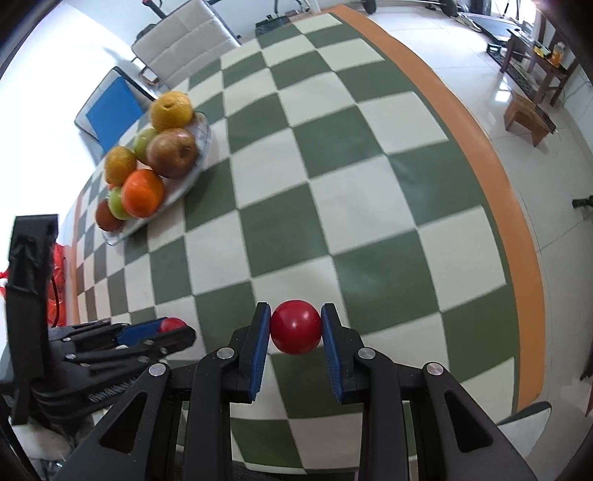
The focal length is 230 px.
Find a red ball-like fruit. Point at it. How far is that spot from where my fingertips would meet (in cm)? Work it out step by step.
Where the fingertips would meet: pixel (296, 314), depth ≈ 12.9 cm
Red ball-like fruit: pixel (295, 328), depth ≈ 10.6 cm
Forward = object depth - fingertip depth = 10.6 - 12.9 = -2.3 cm
Right of the fingertips ≈ 0.0 cm
Down from the fingertips ≈ 0.1 cm
Distance = √(forward² + right² + down²) = √((-2.3)² + 0.0² + 0.1²) = 2.3 cm
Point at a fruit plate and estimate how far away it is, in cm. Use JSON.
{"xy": [193, 174], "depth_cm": 23.0}
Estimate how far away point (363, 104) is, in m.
0.20
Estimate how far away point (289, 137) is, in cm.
22.5
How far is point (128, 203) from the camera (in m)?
0.22
